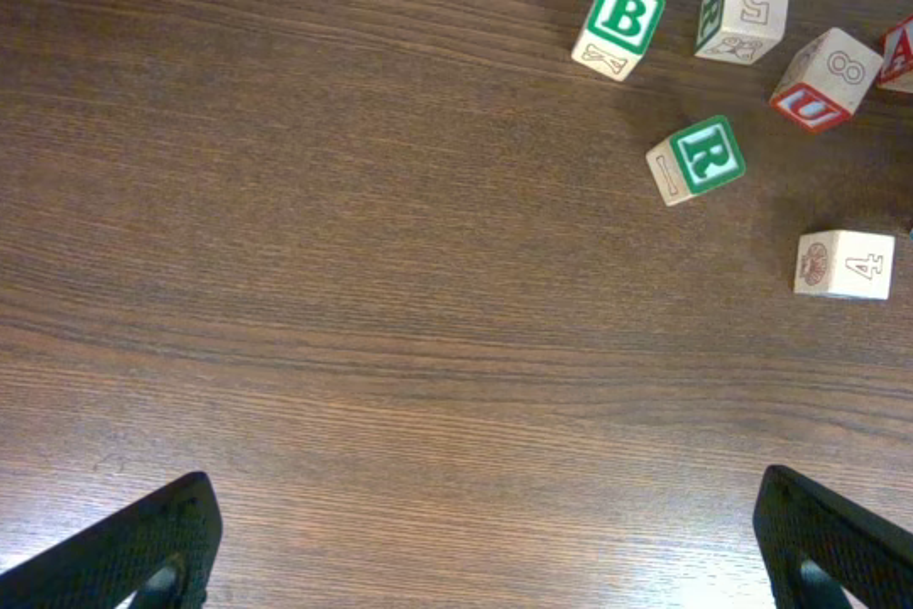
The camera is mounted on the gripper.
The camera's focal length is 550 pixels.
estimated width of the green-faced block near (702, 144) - 3 cm
